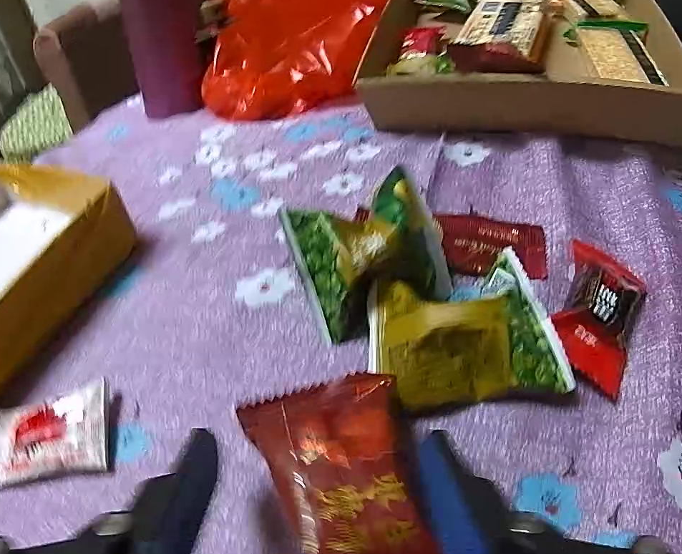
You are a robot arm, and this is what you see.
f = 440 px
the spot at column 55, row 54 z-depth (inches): 38.5
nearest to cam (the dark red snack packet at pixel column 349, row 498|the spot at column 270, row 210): dark red snack packet at pixel column 349, row 498
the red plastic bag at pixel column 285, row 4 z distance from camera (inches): 11.2
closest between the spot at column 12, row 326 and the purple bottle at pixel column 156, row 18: spot at column 12, row 326
